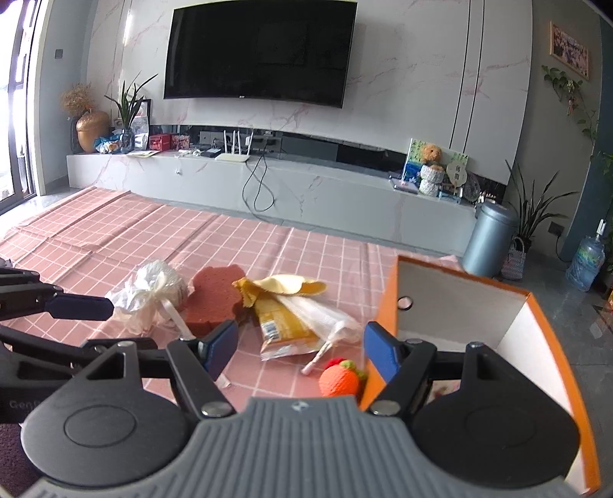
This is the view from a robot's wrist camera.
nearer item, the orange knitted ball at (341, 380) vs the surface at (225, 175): the orange knitted ball at (341, 380)
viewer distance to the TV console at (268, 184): 1.62 metres
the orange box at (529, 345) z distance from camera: 0.27 metres
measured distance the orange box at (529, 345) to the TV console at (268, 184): 1.54 metres
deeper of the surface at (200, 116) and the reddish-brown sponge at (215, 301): the surface at (200, 116)
